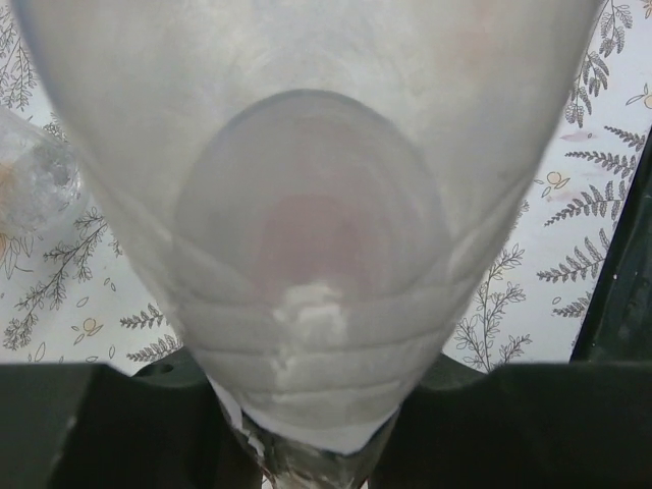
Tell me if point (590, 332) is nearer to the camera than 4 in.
no

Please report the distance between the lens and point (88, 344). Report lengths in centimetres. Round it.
Approximately 22 cm.

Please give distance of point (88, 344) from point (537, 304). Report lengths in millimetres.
My estimate is 246 mm.

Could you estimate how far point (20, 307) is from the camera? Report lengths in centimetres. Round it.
It's roughly 23 cm from the lens.

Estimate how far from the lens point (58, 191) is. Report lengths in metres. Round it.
Approximately 0.25 m.

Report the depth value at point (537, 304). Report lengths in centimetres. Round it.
I'd say 21 cm.

